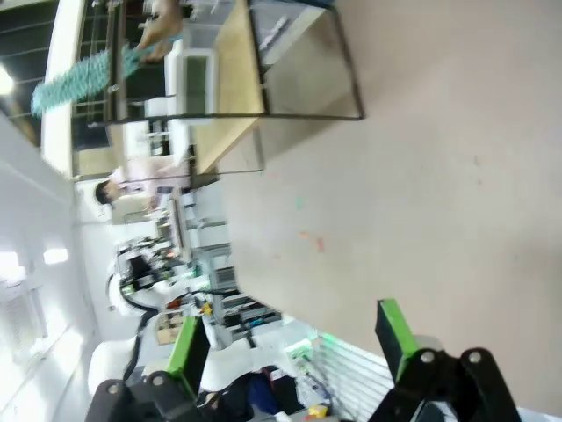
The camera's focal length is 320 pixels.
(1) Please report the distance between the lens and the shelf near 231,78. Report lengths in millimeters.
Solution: 460 mm
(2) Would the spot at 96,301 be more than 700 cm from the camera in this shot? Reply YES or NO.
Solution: NO
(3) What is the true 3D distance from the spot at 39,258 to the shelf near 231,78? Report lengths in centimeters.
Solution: 396.8 cm
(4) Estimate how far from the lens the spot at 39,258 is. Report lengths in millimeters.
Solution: 3064 mm
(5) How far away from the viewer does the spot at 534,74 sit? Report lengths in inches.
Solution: 8.2 in
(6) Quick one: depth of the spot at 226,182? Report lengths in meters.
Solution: 1.096 m
